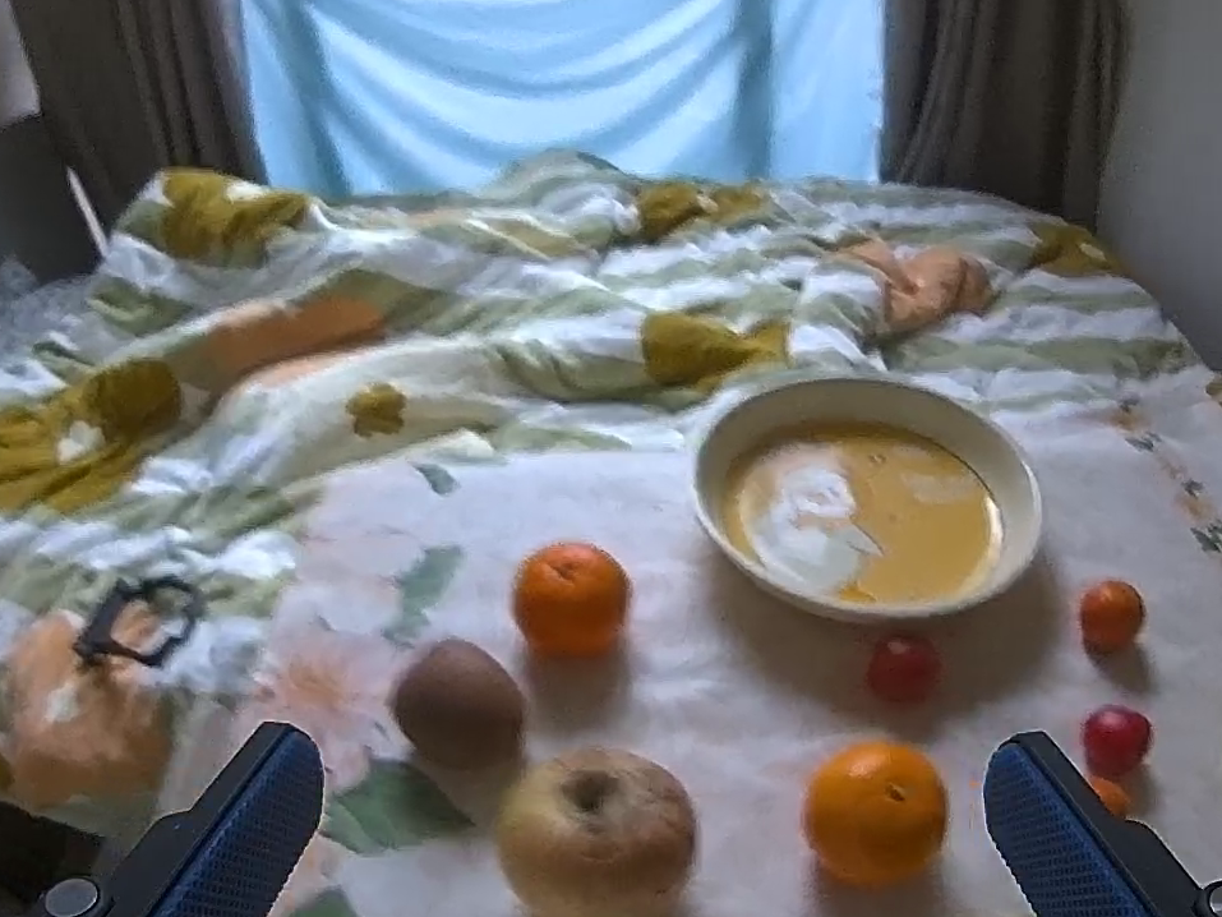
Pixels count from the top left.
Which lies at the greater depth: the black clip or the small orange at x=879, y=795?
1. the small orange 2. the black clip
2

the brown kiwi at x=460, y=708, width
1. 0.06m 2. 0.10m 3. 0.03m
1

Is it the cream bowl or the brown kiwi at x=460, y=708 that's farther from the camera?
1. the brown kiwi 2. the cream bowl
2

